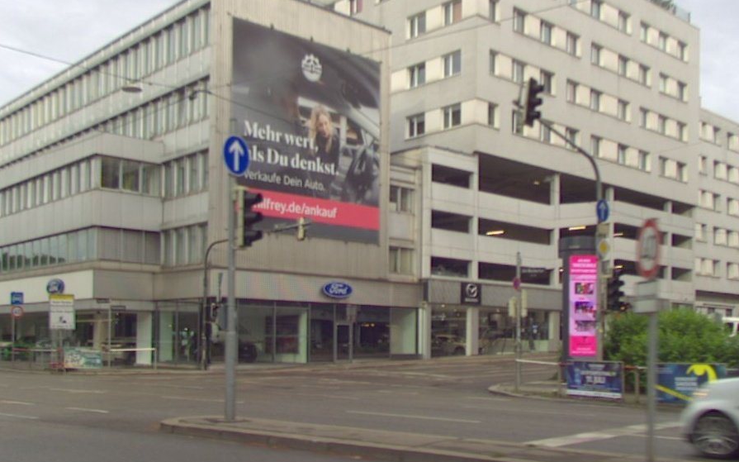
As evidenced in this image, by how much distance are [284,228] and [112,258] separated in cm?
1139

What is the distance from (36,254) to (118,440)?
44261 mm

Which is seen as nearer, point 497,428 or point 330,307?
point 497,428

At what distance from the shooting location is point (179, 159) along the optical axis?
42.4 m

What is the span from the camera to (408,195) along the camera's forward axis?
5001cm

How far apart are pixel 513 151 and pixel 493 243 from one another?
6215 millimetres

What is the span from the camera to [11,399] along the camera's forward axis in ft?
66.2

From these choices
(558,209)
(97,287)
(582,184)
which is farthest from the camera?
(582,184)

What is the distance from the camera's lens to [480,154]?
5317cm

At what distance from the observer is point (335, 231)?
146 ft

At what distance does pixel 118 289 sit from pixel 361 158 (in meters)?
14.9

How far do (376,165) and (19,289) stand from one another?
72.5ft

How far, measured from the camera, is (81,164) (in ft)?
141

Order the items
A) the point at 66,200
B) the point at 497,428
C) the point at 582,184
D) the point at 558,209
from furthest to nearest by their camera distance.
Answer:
the point at 582,184 > the point at 558,209 > the point at 66,200 > the point at 497,428

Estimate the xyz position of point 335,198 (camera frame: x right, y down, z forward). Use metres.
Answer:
(-1.85, -1.64, 44.77)

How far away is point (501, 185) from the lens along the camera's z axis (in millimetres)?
64076

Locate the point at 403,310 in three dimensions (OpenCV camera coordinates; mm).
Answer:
(2023, 4639, 49224)

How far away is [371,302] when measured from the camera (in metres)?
45.8

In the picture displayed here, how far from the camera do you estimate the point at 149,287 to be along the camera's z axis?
42.6 metres

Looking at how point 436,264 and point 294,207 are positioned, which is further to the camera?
point 436,264

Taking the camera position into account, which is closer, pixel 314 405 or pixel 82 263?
pixel 314 405

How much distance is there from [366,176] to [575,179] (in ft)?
68.5

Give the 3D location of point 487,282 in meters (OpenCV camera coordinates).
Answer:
(7.44, 3.18, 52.63)
